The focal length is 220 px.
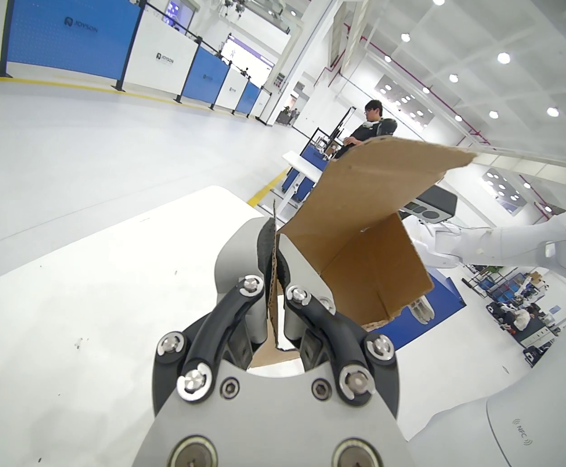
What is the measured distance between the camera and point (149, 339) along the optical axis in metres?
0.281

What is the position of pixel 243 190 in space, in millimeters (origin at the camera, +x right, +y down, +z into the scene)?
(-493, -541, 2731)

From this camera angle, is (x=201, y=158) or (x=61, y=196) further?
(x=201, y=158)

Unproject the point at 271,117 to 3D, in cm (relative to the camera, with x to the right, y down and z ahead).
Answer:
(-32.3, -338.7, 633.5)

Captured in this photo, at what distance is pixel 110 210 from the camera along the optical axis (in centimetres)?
127.4

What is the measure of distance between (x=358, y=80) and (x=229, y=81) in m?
4.048

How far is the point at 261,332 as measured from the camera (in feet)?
0.319

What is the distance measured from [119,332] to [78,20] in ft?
11.026

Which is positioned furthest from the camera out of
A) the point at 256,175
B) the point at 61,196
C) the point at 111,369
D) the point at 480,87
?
the point at 480,87

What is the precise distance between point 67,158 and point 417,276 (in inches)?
81.53

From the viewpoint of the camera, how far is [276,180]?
12.242 feet

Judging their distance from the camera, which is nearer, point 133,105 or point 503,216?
point 133,105

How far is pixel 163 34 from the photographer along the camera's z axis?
116.71 inches

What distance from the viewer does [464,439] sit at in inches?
12.76

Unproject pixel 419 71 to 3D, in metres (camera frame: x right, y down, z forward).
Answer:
(3.692, -4.396, 5.752)

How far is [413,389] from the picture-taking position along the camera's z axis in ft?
6.297

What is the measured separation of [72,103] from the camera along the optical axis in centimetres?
188.9

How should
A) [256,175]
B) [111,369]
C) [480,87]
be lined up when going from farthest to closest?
1. [480,87]
2. [256,175]
3. [111,369]

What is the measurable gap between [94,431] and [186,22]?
22.115ft

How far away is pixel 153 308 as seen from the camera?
0.317 metres

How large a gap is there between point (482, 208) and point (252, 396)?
8.162m

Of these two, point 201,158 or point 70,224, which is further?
point 201,158

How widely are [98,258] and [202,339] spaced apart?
37.2cm
